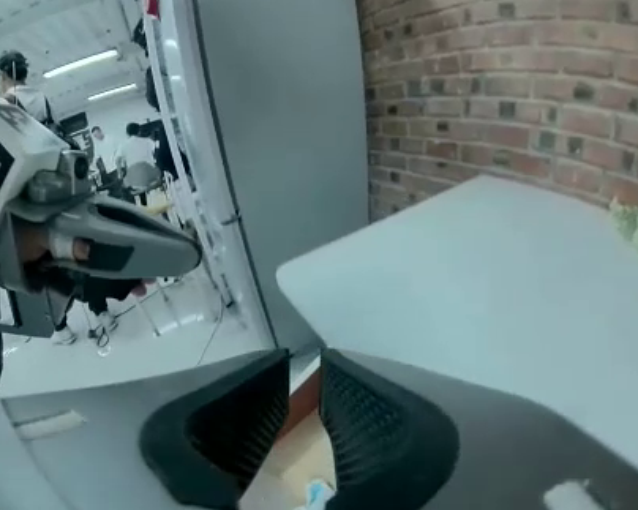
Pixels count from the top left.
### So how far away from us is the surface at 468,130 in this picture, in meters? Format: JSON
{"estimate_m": 0.534}

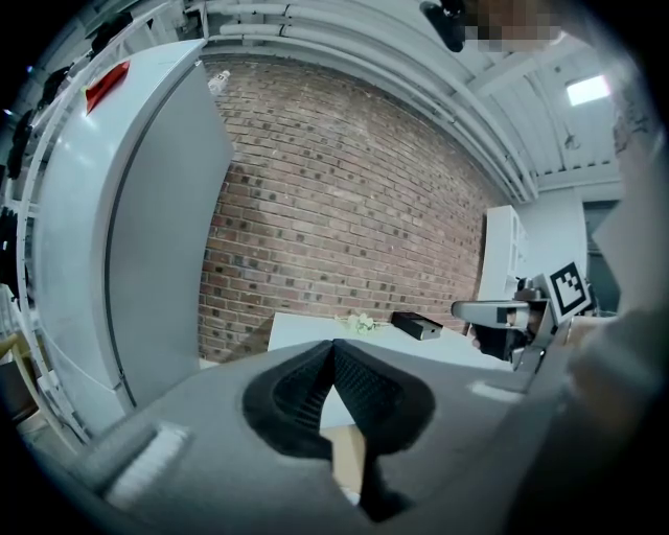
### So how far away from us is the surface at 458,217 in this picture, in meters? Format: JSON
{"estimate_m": 1.147}

